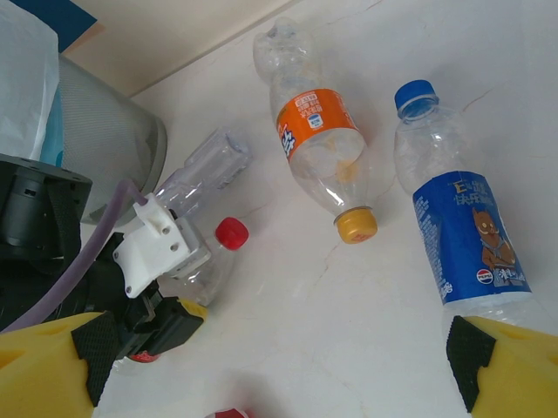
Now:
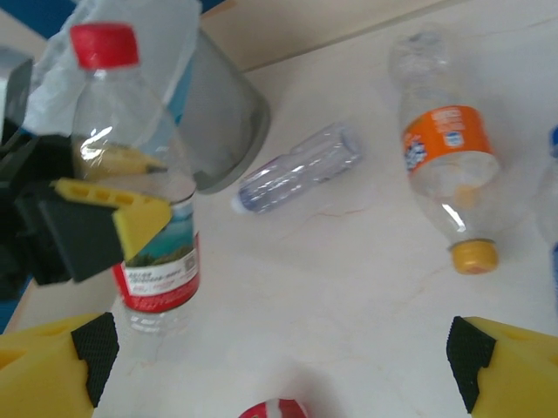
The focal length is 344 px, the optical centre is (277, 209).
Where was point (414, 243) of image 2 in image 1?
[313, 225]
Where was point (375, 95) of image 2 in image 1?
[255, 94]
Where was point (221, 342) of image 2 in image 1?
[159, 374]
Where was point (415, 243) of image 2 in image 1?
[313, 225]
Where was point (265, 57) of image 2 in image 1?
[150, 78]
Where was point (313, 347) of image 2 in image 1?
[245, 352]
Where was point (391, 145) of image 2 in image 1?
[277, 139]
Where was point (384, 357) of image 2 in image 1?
[307, 341]
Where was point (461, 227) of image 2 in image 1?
[341, 200]
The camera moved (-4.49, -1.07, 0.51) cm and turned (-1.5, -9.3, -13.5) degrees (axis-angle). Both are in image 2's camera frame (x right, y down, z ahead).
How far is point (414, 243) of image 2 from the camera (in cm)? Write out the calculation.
In image 1: (313, 225)
Lens distortion: small
Without the rotation = (313, 225) rotated by (1.5, 9.3, 13.5) degrees = (366, 231)
Shift in x = 366 − 414 = -48 px
Pixels from centre = 366 − 277 = 89 px
Depth = (focal length × move right − pixels from centre × move ahead) / shift = (344 × (-4.49) − 89 × 0.51) / (-48) = (-1544.56 − 45.39) / (-48) = -1589.95 / (-48) = 33.1 cm
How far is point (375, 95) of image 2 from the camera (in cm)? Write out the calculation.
In image 1: (255, 94)
Lens distortion: small
Without the rotation = (255, 94) rotated by (1.5, 9.3, 13.5) degrees = (340, 87)
Shift in x = 340 − 375 = -35 px
Pixels from centre = 340 − 277 = 63 px
Depth = (focal length × move right − pixels from centre × move ahead) / shift = (344 × (-4.49) − 63 × 0.51) / (-35) = (-1544.56 − 32.13) / (-35) = -1576.69 / (-35) = 45.0 cm
